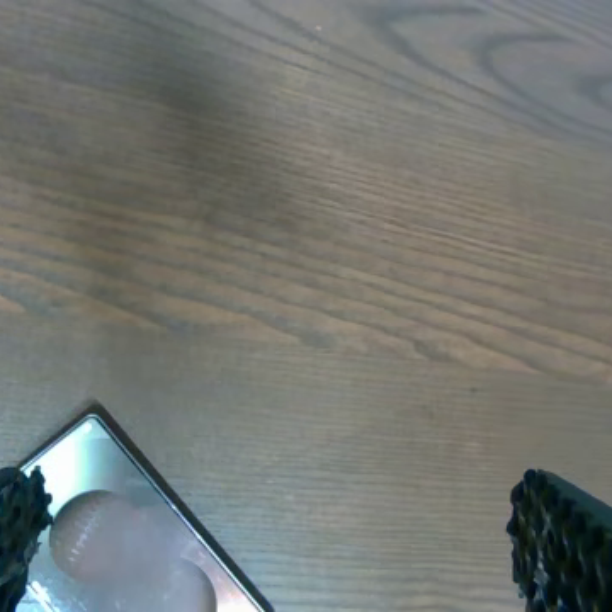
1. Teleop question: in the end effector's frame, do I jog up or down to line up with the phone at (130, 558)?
Down.
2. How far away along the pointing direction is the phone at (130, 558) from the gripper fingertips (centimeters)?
Roughly 13.4 cm.
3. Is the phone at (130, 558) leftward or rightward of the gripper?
Left.
